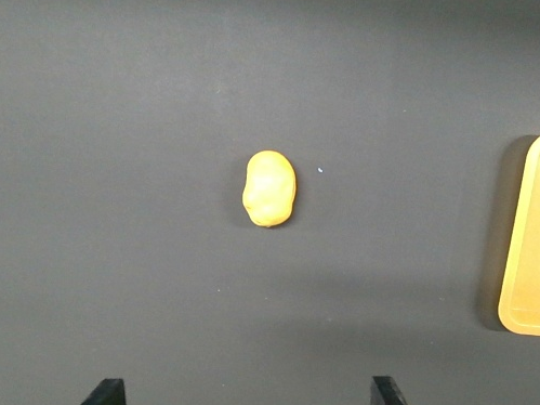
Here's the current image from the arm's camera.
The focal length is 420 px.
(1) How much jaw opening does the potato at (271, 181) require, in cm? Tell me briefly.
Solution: The physical width of the potato at (271, 181) comes out to 6cm.
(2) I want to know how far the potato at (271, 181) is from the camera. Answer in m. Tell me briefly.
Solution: Measured from the camera, the potato at (271, 181) is 0.50m away.
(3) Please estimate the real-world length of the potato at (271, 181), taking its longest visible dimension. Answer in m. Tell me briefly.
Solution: The estimated length of the potato at (271, 181) is 0.09m.
